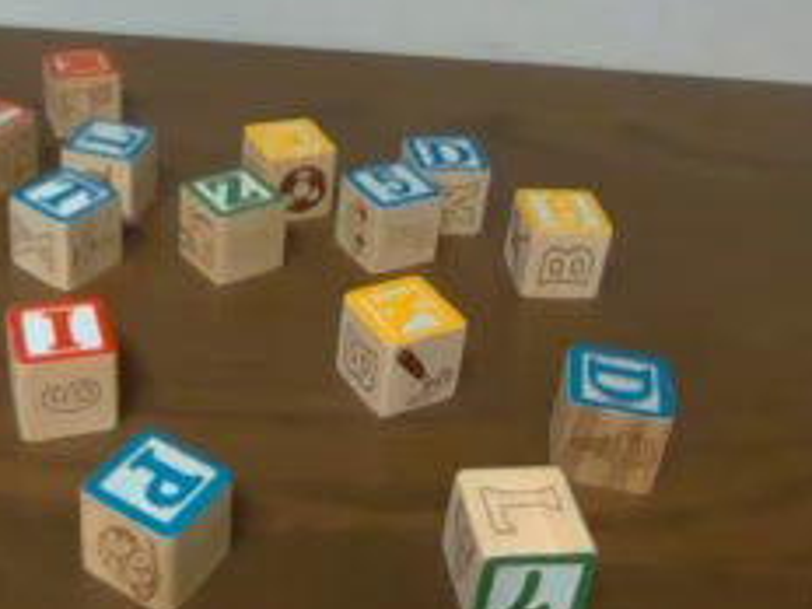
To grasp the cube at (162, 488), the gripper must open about four centimetres.
